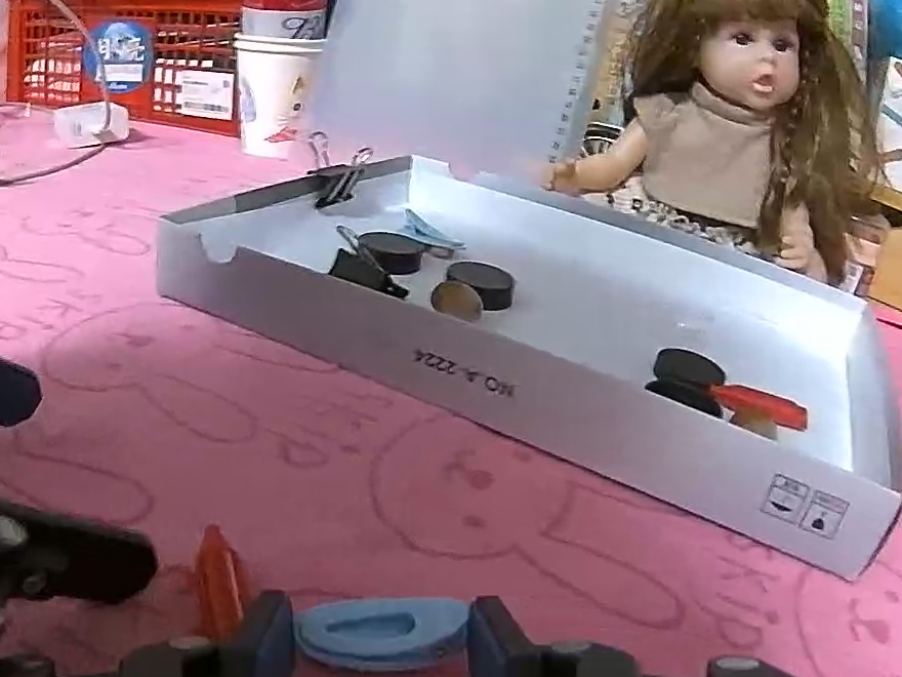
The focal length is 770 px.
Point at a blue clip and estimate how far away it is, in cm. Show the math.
Position in the image: (378, 632)
Opposite edges: (382, 599), (382, 671)
Apparent span = 671 - 599 = 72 px
Physical span ≈ 1.6 cm
Depth = focal length × physical span / apparent span = 770 × 1.6 / 72 = 17.1 cm
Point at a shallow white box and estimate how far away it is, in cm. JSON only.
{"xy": [555, 372], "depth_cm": 24.3}
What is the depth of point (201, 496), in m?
0.216
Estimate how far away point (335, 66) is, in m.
0.559
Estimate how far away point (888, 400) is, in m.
0.264
